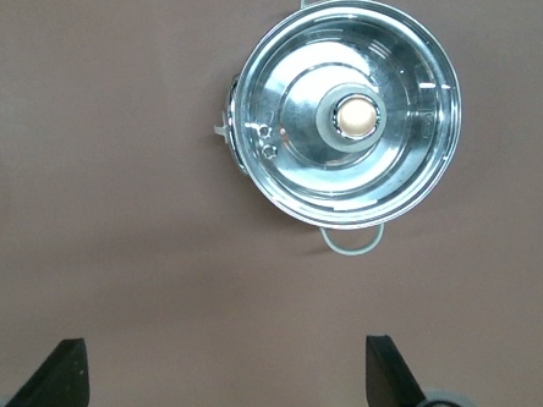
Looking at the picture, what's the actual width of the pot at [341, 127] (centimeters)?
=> Approximately 24.4 cm.
